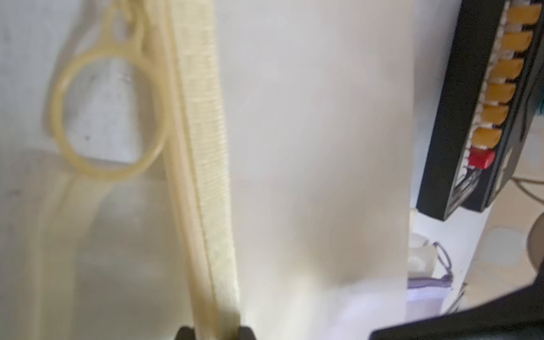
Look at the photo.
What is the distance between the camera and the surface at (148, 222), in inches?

It's about 3.1 inches away.

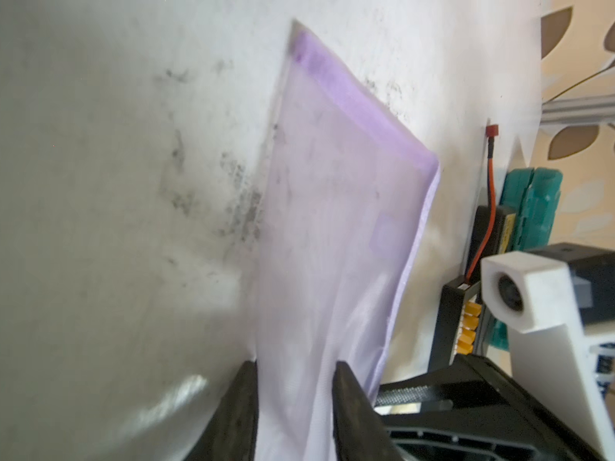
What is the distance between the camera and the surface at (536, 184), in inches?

It's about 13.8 inches away.

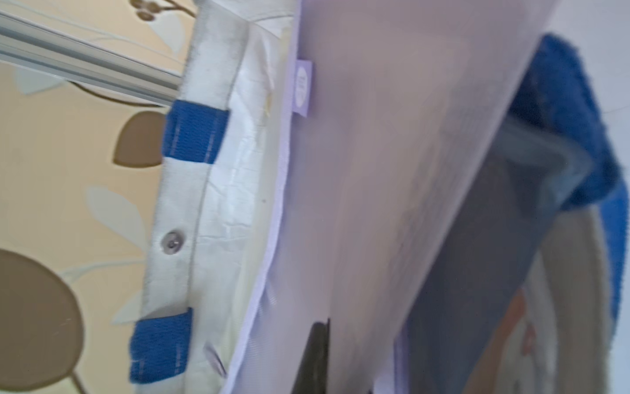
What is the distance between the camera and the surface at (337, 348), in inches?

It's about 3.3 inches away.

